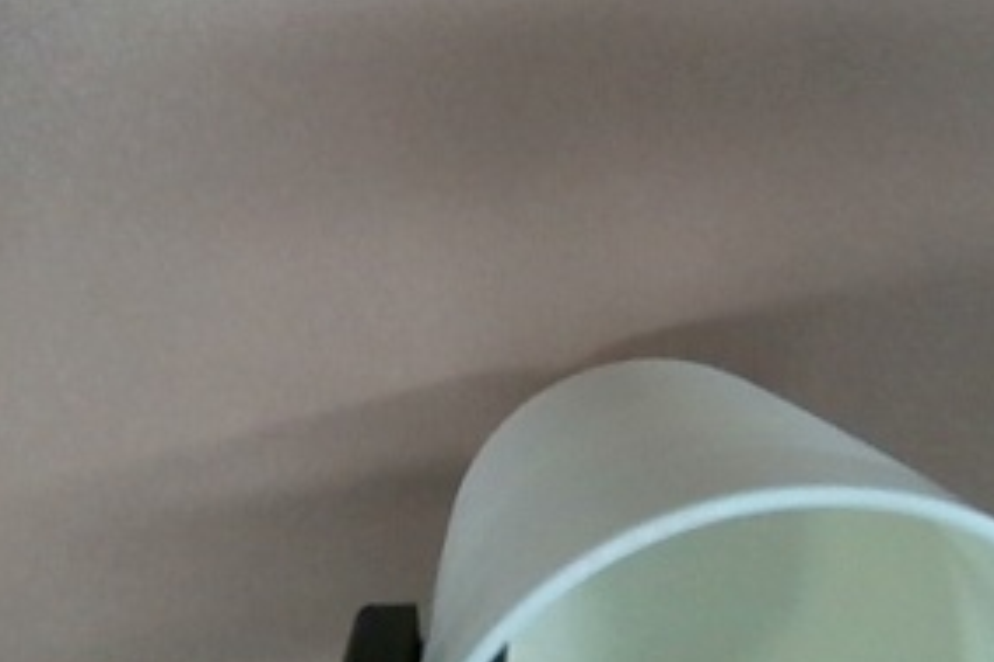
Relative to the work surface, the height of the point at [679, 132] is 0 centimetres.
